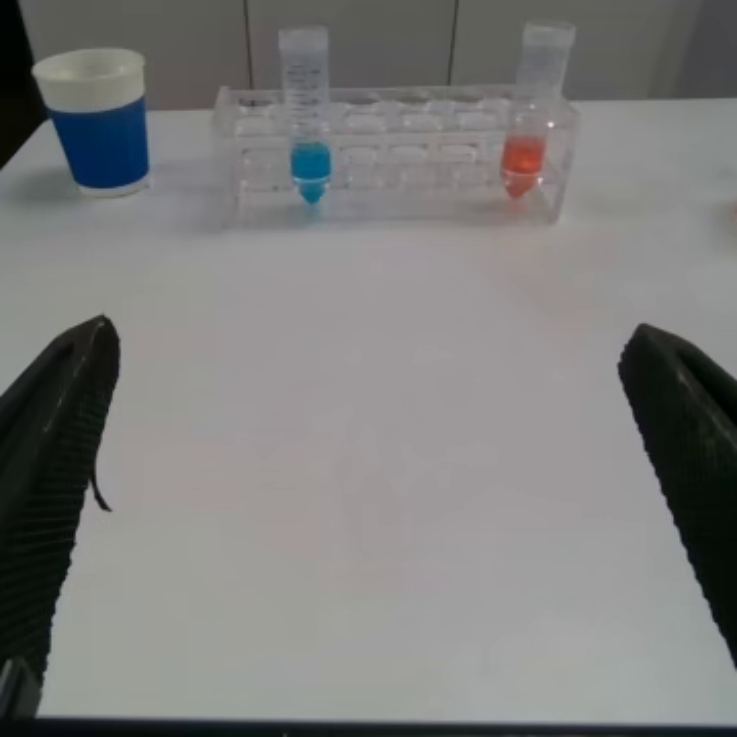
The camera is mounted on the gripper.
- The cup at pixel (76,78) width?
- ~6.4 cm
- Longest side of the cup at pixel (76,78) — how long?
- ~10.7 cm
